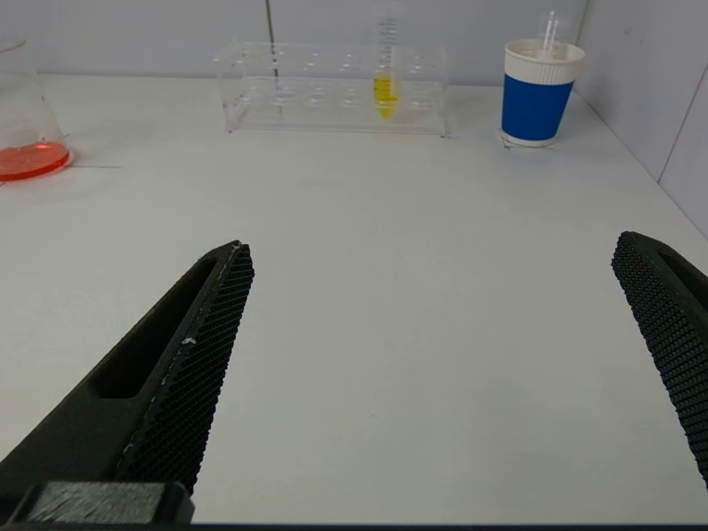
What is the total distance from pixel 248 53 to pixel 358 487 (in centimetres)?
53.1

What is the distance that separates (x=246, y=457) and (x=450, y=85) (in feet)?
1.844

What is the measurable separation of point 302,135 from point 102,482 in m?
0.483

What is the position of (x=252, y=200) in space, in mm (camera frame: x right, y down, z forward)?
(-84, -55, 415)

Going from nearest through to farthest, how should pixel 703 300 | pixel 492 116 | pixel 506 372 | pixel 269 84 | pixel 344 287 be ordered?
1. pixel 703 300
2. pixel 506 372
3. pixel 344 287
4. pixel 492 116
5. pixel 269 84

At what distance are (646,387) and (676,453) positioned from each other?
0.040 metres

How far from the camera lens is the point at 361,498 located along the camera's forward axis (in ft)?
0.692

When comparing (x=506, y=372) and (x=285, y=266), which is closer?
(x=506, y=372)

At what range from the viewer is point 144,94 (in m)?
0.622

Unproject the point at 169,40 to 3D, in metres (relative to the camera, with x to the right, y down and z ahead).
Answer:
(-0.240, -0.296, 0.655)

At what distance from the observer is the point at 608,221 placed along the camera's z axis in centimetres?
38.1

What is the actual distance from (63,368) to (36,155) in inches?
10.19

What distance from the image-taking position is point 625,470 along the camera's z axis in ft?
0.702

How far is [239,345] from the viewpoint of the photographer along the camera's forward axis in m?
0.286

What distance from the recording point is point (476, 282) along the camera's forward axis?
1.064 feet

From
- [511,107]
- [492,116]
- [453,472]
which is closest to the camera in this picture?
[453,472]

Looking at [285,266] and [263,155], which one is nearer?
[285,266]

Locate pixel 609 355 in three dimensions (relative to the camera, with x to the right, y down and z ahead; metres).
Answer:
(0.151, 0.053, 0.270)

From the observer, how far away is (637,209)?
0.395 m

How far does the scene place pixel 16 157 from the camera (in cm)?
44.1

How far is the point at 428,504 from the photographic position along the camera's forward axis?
20.7cm

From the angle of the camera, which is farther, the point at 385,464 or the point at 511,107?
the point at 511,107

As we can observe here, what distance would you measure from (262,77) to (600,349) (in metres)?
0.515
